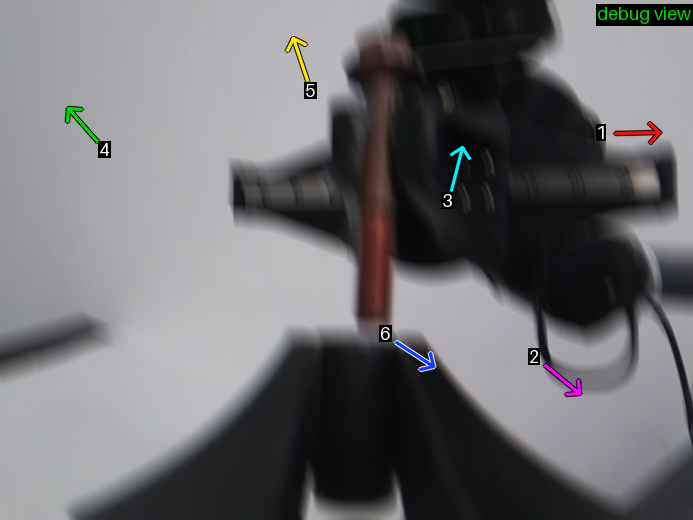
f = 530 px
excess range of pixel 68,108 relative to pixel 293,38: 131 millimeters
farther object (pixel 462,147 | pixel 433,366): pixel 462,147
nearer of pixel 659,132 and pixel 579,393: pixel 659,132
